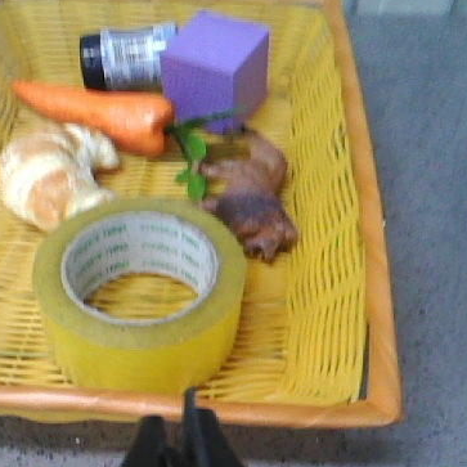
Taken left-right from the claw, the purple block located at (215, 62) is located 2.8 cm to the right.
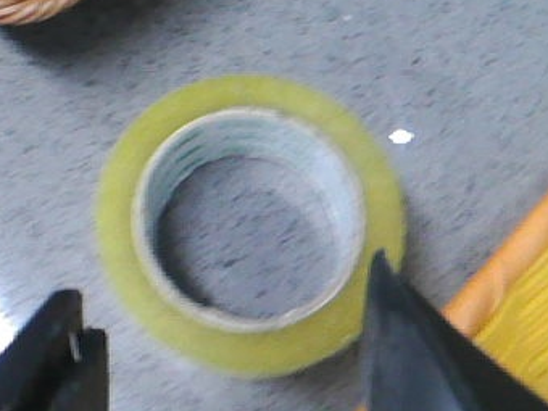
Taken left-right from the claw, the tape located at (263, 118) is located 1.4 cm to the right.
